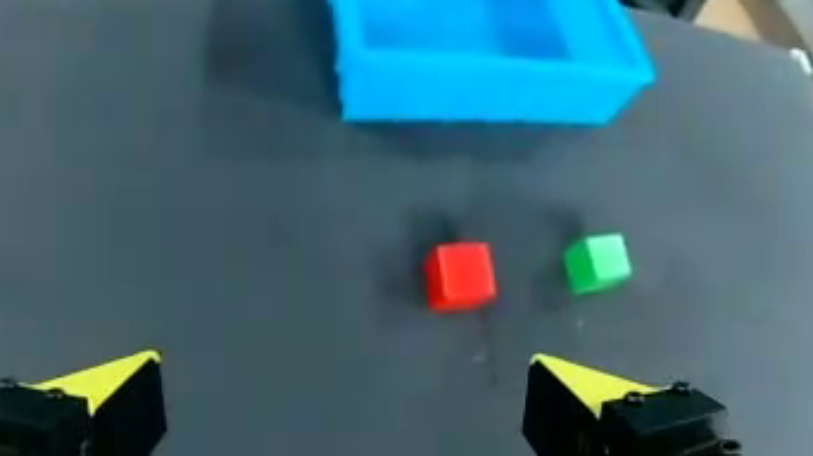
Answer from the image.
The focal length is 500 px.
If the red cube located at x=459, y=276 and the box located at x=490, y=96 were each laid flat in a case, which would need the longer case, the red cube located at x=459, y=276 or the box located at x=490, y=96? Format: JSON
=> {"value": "the box"}
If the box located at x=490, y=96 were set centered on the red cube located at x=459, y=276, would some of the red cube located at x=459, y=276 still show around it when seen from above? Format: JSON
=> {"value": "no"}
